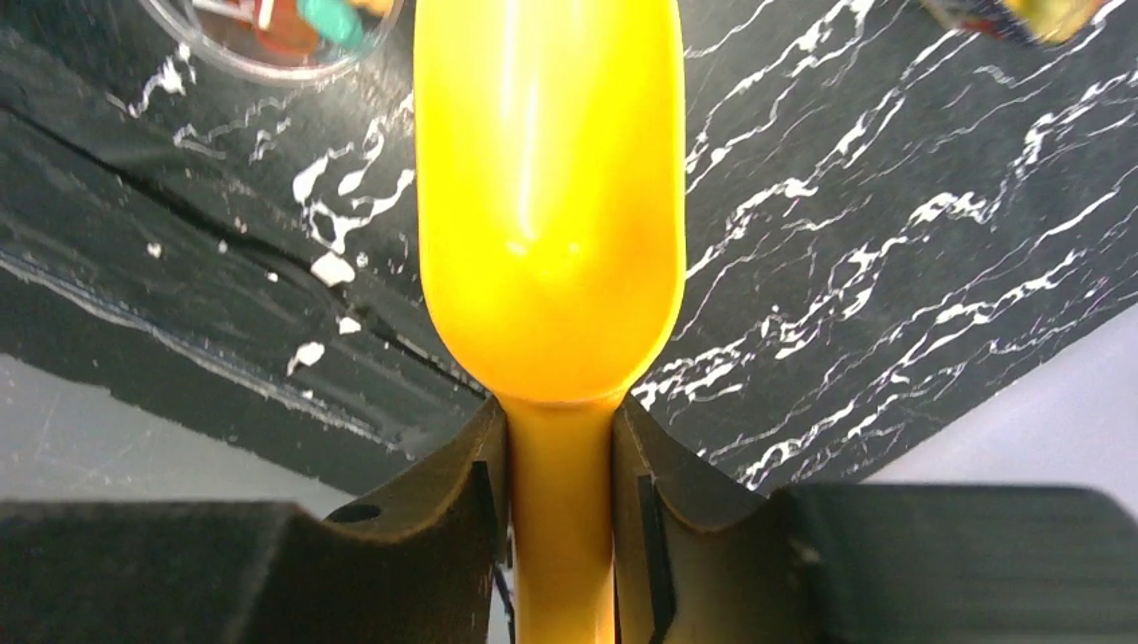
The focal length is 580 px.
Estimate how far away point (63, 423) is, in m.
0.320
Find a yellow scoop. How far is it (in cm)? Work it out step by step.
Location: (546, 74)
Edges: (434, 322), (673, 322)
Size in pixels = 673 - 434 = 239 px
Real size: about 5.3 cm
Depth = focal length * real size / size in pixels = 580 * 5.3 / 239 = 12.9 cm
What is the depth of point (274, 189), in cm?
27.3
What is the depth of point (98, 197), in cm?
26.0
